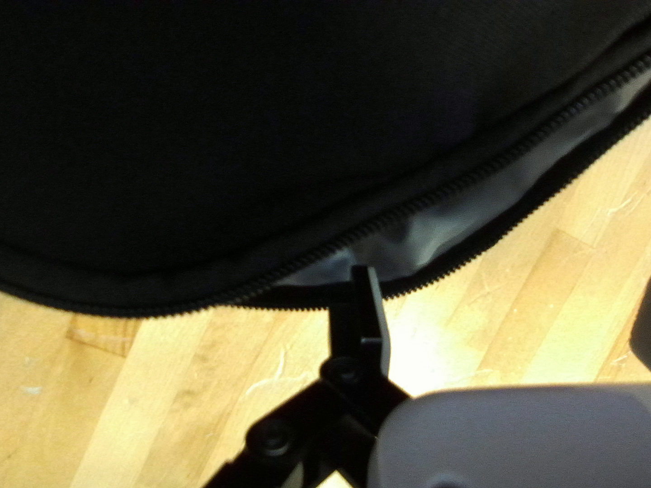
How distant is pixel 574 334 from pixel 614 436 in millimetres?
210

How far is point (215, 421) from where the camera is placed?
22.8 centimetres

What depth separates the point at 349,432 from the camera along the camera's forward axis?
0.102m

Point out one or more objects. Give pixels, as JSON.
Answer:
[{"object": "parted zipper", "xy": [501, 163]}]

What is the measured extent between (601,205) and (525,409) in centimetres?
20.8

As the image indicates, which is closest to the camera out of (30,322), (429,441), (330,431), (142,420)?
(429,441)

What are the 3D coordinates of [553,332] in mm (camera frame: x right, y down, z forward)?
(122, 47, 260)

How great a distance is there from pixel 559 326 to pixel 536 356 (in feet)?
0.066

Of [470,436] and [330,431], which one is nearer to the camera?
[470,436]

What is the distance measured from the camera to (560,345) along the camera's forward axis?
0.262 meters

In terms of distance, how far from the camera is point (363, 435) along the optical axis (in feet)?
0.321

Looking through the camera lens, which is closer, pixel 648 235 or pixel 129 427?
pixel 129 427

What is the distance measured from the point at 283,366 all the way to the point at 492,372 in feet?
0.370

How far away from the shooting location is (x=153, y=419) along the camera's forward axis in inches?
8.71

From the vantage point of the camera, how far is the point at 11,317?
0.649 ft

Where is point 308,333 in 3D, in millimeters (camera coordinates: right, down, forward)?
(-8, 43, 229)

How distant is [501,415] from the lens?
0.077 m

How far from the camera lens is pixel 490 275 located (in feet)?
0.801
